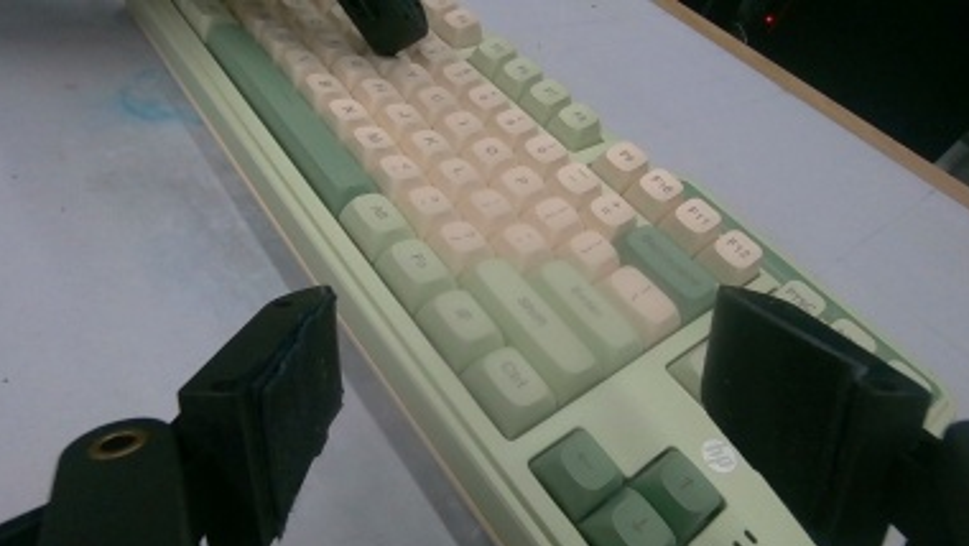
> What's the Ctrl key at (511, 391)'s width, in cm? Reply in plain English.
It's about 1.7 centimeters across.
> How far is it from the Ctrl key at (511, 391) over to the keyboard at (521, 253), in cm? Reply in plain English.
About 5.2 centimeters, straight-line.
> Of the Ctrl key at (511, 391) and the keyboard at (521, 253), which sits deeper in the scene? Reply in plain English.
Farther: the keyboard
